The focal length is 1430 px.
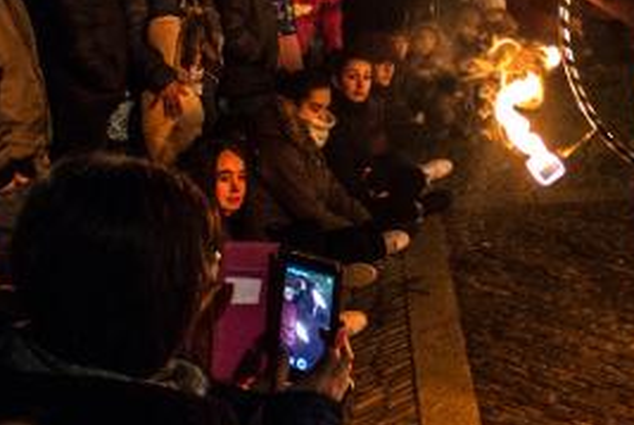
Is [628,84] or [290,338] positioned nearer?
[290,338]

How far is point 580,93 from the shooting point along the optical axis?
17.7ft

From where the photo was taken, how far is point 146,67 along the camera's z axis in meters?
6.40

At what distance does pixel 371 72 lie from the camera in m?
7.96

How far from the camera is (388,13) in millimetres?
9872

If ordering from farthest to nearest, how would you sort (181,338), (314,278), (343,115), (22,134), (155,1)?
(343,115) → (155,1) → (22,134) → (314,278) → (181,338)

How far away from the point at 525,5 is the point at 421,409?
5481 mm

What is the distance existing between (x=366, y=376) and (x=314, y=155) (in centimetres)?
142

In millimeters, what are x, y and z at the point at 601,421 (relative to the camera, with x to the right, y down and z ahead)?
(1070, 781, 5440)

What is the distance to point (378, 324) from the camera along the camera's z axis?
659 cm

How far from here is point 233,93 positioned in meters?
7.53

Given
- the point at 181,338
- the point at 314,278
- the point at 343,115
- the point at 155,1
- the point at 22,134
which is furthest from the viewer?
the point at 343,115

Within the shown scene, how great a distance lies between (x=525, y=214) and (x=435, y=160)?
3.87 ft

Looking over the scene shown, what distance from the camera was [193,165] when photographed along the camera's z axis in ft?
20.2

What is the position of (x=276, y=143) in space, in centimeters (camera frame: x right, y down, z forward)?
(-19, -33, 690)

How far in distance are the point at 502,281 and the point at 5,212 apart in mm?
2958

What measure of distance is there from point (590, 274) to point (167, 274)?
5068 mm

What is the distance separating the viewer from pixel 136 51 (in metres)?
6.42

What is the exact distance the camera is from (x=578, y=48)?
11.9m

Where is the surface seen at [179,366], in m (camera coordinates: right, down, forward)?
(-0.23, 0.25, 2.38)

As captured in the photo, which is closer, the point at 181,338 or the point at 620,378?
the point at 181,338

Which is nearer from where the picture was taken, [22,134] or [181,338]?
[181,338]

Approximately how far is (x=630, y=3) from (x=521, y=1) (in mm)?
5588
